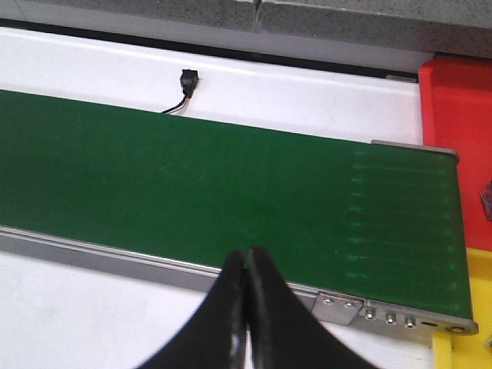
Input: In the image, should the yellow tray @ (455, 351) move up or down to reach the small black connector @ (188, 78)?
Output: up
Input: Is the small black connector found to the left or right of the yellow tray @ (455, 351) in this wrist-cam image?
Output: left
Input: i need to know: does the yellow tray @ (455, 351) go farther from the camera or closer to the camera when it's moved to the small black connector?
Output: farther
